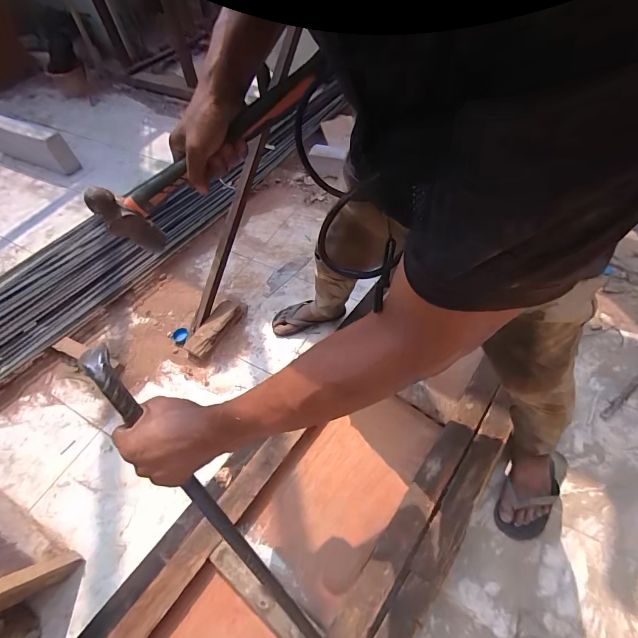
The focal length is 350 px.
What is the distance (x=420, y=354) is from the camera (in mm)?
239

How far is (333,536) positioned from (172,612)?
1.220 ft

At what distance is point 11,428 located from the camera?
1040 millimetres

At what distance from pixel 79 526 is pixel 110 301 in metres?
0.757

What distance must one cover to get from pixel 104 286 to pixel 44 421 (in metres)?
0.517

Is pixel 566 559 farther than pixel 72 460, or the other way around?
pixel 72 460

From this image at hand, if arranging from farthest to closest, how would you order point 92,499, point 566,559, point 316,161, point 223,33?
1. point 316,161
2. point 92,499
3. point 566,559
4. point 223,33

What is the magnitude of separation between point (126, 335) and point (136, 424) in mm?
1011

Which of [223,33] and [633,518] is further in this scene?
[633,518]

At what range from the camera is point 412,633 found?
0.702 m

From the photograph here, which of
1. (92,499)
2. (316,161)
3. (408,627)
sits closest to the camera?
(408,627)

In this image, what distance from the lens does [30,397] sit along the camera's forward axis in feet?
3.614

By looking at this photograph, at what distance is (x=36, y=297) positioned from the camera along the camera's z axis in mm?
1240

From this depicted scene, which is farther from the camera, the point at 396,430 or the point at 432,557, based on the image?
the point at 396,430

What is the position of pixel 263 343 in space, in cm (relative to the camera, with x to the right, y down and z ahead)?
(-19.4, 8.6, 120.7)

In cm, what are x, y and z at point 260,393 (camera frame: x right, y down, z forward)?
(-5.5, 7.1, 33.0)

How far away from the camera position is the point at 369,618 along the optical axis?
28.24 inches

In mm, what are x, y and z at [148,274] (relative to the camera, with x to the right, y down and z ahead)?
(-687, -178, 1397)

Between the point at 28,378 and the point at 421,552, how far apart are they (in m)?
1.270

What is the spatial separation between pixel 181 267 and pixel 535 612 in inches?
58.90

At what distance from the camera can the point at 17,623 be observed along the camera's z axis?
0.724 meters

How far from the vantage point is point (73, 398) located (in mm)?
1108

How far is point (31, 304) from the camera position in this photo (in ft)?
4.010
